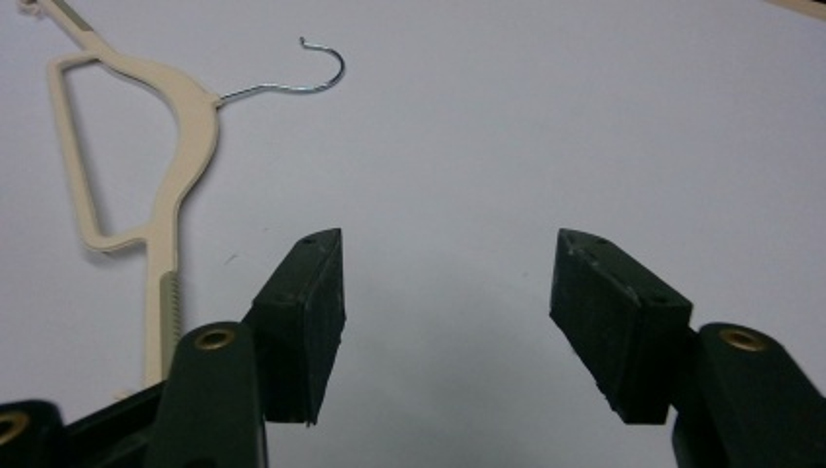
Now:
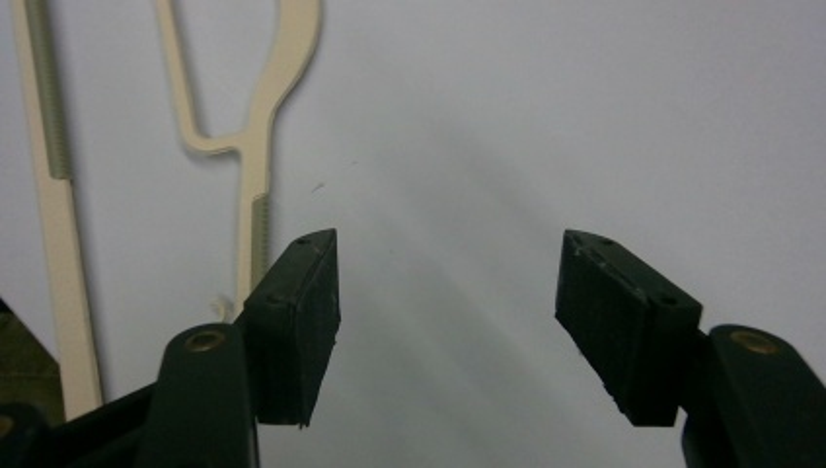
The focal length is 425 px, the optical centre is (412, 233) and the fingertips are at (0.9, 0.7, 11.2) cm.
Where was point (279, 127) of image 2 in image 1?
[185, 215]
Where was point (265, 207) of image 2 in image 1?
[175, 283]
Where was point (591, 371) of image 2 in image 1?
[583, 373]
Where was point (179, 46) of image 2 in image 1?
[83, 170]
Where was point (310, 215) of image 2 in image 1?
[225, 284]
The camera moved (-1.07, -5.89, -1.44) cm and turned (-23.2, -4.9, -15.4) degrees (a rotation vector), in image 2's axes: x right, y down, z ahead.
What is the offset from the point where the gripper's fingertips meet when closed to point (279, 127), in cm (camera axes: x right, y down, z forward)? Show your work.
In image 1: (185, 215)
Lens distortion: small
With the camera's turn undone = (185, 215) rotated by (23.2, 4.9, 15.4) degrees = (241, -28)
Parallax in y = -28 - 127 = -155 px
Pixels from centre = -28 - 233 = -261 px
Depth = (focal length * move down - pixels from centre * move ahead) / parallax = (425 * (-5.89) - (-261) * (-1.44)) / (-155) = (-2503.25 - 375.84) / (-155) = -2879.09 / (-155) = 18.6 cm
Right of the camera = (x - centre x) * depth / focal length = (279 - 412) * 18.6 / 425 = -5.8 cm
Down from the camera = (y - centre y) * depth / focal length = (127 - 233) * 18.6 / 425 = -4.6 cm
Offset = (right, down, depth) - fingertips = (-5.8, -4.6, 18.6) - (0.9, 0.7, 11.2) = (-6.7, -5.3, 7.4) cm
Would closing now pinch that exact spot? no
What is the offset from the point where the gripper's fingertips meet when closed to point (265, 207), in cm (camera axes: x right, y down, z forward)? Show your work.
In image 1: (175, 283)
Lens distortion: small
With the camera's turn undone = (175, 283) rotated by (23.2, 4.9, 15.4) degrees = (226, 48)
Parallax in y = 48 - 207 = -159 px
Pixels from centre = 48 - 233 = -185 px
Depth = (focal length * move down - pixels from centre * move ahead) / parallax = (425 * (-5.89) - (-185) * (-1.44)) / (-159) = (-2503.25 - 266.4) / (-159) = -2769.65 / (-159) = 17.4 cm
Right of the camera = (x - centre x) * depth / focal length = (265 - 412) * 17.4 / 425 = -6.0 cm
Down from the camera = (y - centre y) * depth / focal length = (207 - 233) * 17.4 / 425 = -1.1 cm
Offset = (right, down, depth) - fingertips = (-6.0, -1.1, 17.4) - (0.9, 0.7, 11.2) = (-6.9, -1.8, 6.2) cm
Would closing now pinch that exact spot? no
